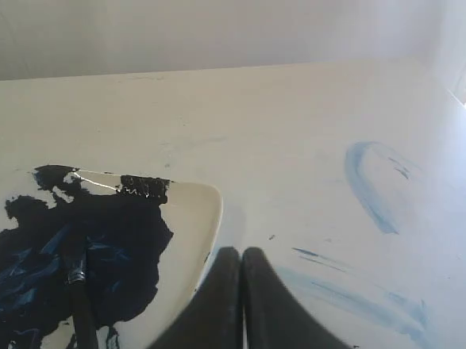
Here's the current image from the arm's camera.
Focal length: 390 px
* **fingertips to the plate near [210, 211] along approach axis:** 21.9 cm
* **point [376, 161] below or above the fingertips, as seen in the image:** above
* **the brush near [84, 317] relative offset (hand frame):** left: 10.9 cm, down: 12.6 cm and forward: 13.4 cm
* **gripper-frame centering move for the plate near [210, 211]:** left: 2.0 cm and down: 8.2 cm
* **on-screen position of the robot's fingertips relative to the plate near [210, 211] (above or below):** below
